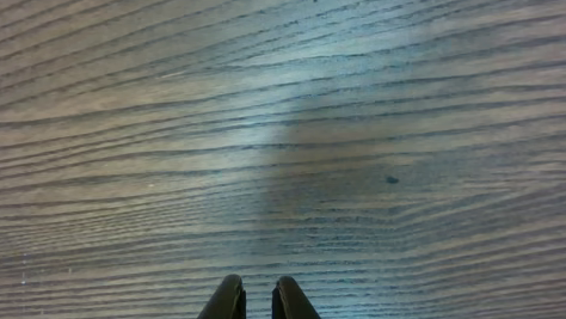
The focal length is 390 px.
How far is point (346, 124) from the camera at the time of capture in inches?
6.54

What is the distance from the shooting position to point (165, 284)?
7.15 inches

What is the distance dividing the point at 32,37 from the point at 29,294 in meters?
0.129

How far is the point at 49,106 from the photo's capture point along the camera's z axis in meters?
0.178

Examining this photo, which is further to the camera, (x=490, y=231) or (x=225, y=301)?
(x=490, y=231)

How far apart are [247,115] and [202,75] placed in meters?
0.027

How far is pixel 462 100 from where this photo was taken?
0.161 m

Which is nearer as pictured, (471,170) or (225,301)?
(225,301)

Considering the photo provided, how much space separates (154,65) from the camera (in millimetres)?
171

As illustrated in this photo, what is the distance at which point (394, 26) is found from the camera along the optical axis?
16.0 centimetres

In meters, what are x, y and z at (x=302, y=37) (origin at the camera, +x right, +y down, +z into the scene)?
(0.008, -0.052, 0.164)

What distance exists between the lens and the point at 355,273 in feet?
0.565

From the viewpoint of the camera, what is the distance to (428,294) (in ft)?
0.558

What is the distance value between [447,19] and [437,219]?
8.1 cm

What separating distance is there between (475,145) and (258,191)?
92mm

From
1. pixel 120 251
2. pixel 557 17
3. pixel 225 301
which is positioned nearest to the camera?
pixel 225 301

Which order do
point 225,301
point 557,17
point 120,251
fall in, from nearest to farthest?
point 225,301 < point 557,17 < point 120,251

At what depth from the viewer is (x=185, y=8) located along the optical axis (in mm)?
167

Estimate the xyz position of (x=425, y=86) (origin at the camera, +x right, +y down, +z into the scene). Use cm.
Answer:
(5.8, -3.0, 16.2)

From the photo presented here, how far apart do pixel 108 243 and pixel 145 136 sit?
0.056 meters

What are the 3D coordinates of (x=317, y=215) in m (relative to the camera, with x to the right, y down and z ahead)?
(0.015, 0.024, 0.171)

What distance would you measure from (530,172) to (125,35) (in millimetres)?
182

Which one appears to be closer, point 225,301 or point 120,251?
point 225,301
